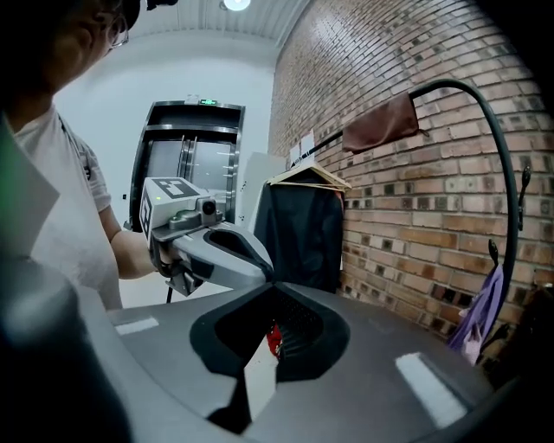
<question>At what distance from the camera does the point at (219,121) appear (inches)? Just the number.</question>
<answer>82.0</answer>
<question>What's the as-the-crow-flies distance from the point at (305,213) to the point at (232,264) (inches)? Just the number.</question>
<answer>23.6</answer>
<question>Say the depth of the point at (171,170). Measure in inches. Just the number.</question>
<answer>77.3</answer>
<question>Please tell me the depth of the point at (232,264) as seen from the camera. Measure in inches. Just the number.</question>
<answer>4.4</answer>
